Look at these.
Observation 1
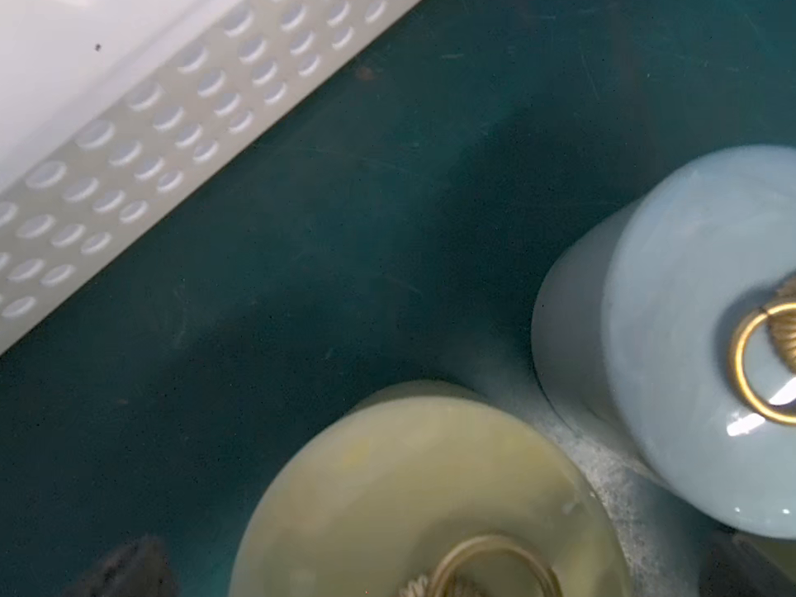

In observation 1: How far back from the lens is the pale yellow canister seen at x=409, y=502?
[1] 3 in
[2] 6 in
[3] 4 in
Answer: 3
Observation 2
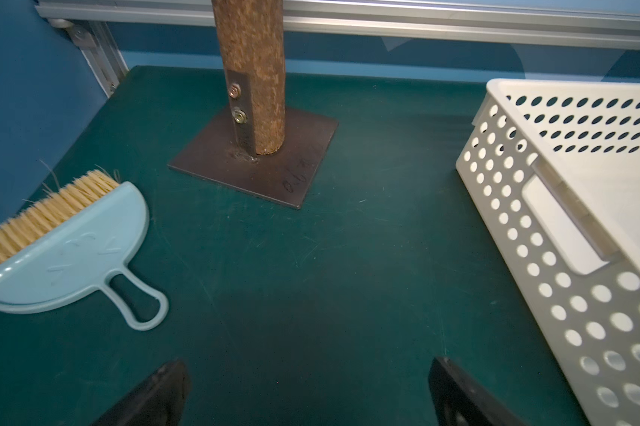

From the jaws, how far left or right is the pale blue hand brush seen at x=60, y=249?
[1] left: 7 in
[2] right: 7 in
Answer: 1
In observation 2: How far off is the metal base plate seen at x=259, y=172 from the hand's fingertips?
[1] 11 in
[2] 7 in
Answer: 2
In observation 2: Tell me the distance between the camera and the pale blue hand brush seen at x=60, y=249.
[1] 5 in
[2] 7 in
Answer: 2
